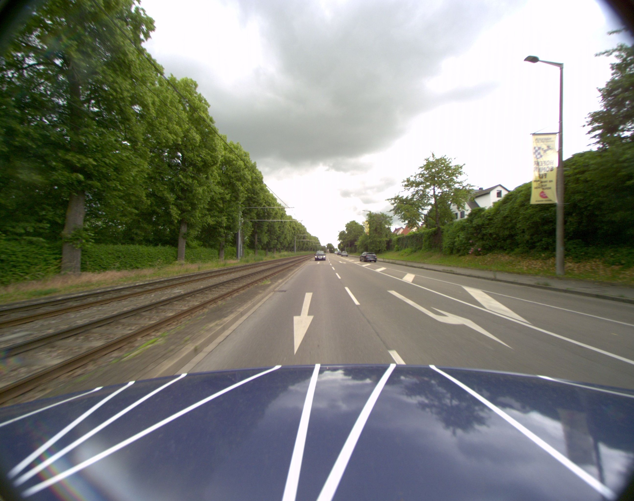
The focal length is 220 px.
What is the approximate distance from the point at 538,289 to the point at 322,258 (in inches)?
1148

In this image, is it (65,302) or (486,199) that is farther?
(486,199)

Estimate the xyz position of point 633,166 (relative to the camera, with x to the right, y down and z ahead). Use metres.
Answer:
(11.03, -3.01, 7.79)

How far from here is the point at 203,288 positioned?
10806 millimetres

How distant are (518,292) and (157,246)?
24195 mm

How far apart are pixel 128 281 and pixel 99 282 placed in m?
1.10

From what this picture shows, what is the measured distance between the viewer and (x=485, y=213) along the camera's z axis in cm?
1797

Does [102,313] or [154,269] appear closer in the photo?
[102,313]

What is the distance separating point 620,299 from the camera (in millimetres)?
7080

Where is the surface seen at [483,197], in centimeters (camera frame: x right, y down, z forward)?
(3003, -1001, 4039)

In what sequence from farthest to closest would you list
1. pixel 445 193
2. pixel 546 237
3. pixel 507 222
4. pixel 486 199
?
1. pixel 486 199
2. pixel 445 193
3. pixel 507 222
4. pixel 546 237

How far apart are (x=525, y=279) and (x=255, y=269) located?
20.2m

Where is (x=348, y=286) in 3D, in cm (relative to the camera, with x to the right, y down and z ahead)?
(138, 151, 1002)

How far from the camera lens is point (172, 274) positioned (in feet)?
49.9

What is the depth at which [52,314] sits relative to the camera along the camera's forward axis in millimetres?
6681

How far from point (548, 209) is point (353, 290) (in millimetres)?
13206

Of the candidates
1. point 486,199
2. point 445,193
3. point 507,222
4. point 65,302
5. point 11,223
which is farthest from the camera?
point 486,199

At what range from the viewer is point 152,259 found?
1597cm

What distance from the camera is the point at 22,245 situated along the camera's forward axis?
30.3 feet

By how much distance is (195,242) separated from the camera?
2204 centimetres

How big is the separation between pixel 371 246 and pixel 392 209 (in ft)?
74.4

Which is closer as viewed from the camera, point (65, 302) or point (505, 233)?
point (65, 302)

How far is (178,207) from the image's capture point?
18559 mm
